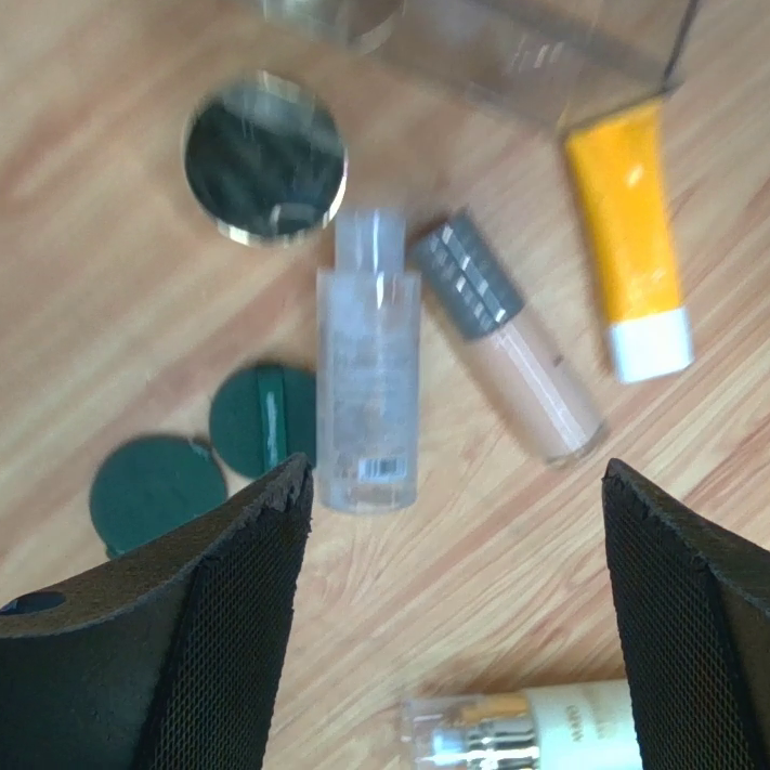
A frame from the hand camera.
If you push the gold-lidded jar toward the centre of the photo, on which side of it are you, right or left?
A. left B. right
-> A.
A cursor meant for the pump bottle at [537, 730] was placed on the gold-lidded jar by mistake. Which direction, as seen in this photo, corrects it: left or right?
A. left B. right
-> B.
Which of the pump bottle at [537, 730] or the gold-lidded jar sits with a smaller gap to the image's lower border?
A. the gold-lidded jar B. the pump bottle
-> B.
